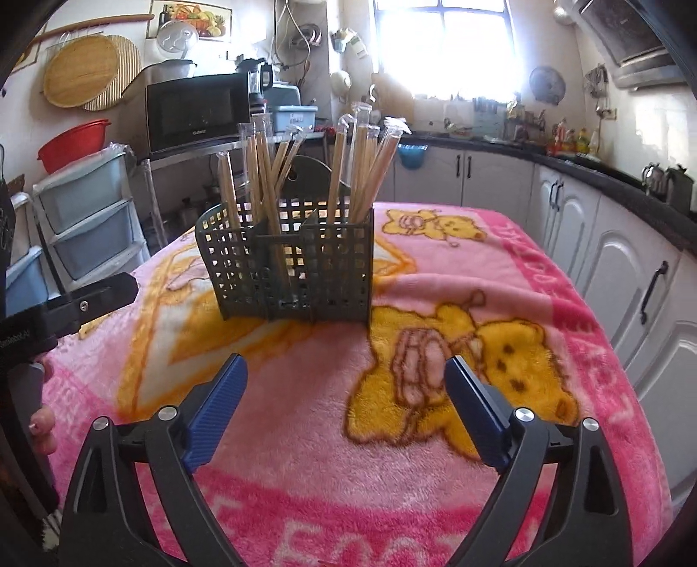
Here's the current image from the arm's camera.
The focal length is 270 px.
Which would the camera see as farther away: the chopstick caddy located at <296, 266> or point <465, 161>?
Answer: That's point <465, 161>.
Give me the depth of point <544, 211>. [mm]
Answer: Its depth is about 955 mm.
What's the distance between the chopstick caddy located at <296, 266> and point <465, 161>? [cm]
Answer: 139.3 cm or so.
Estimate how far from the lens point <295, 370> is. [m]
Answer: Around 0.223 m.
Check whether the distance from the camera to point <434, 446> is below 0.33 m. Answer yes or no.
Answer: yes
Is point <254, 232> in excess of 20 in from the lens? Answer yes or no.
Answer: no
